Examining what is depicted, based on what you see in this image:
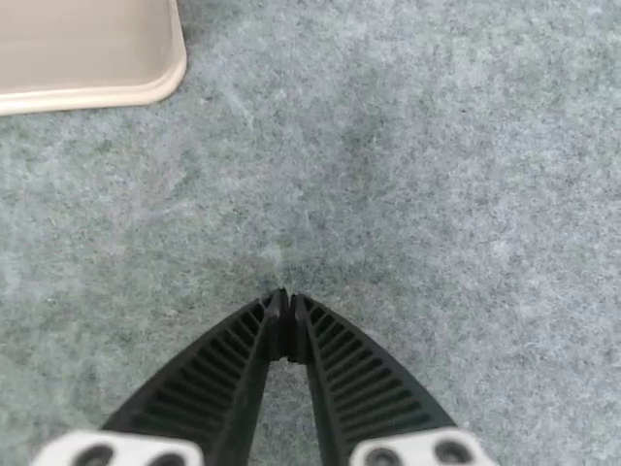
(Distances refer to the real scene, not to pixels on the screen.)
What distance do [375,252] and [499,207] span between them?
2.13 inches

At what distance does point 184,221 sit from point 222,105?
0.146ft

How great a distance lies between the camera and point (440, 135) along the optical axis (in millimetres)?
172

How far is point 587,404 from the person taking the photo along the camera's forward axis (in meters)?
0.16

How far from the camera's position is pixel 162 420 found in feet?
0.26

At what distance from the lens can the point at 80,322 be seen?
133 millimetres

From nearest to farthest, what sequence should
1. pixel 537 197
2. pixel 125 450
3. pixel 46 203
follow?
pixel 125 450 < pixel 46 203 < pixel 537 197

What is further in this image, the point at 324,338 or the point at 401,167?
the point at 401,167

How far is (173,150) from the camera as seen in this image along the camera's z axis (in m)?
0.15

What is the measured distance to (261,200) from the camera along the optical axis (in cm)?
15.2

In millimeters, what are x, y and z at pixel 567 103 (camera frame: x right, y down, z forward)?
(110, -53, 187)

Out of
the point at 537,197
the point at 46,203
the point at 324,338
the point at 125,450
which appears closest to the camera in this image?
the point at 125,450

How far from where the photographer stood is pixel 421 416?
0.08 metres

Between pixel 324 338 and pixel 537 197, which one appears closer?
pixel 324 338

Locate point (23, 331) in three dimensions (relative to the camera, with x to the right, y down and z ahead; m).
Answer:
(-0.083, 0.030, 0.130)

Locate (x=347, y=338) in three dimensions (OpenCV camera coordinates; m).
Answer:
(0.010, 0.027, 0.109)

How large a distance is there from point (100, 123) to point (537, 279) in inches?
6.51

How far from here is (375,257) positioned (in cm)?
15.6

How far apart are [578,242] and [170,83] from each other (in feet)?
0.54

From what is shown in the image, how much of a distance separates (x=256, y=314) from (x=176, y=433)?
0.152ft

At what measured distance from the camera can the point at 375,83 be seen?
17.2 cm

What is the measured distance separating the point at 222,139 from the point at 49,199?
5.8cm

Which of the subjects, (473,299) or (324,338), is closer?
(324,338)
